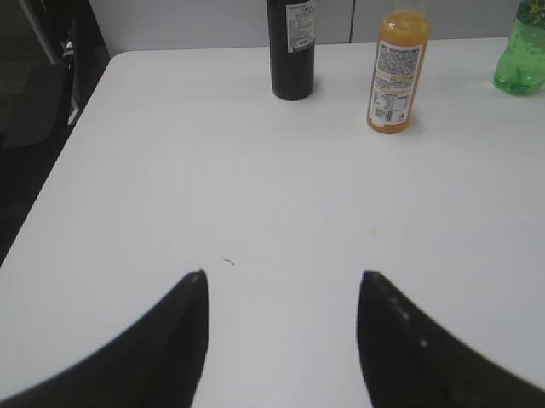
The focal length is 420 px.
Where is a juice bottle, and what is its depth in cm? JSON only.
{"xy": [404, 37], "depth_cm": 42.1}
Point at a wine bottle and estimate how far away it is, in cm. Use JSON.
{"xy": [290, 16], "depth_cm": 48.4}
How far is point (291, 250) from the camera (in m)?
0.41
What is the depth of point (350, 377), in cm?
32.5
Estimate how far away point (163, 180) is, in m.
0.47
